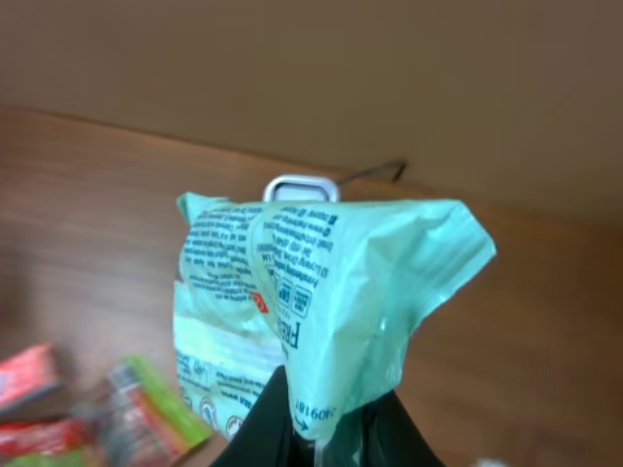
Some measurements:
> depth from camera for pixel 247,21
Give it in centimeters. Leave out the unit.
43.5
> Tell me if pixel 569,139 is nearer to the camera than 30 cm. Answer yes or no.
no
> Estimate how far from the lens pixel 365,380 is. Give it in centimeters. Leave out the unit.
7.4
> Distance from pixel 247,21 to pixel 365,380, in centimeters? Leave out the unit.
44.2
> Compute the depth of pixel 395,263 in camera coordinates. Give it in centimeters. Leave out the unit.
7.4
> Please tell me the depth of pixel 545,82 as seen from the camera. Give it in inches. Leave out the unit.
15.1
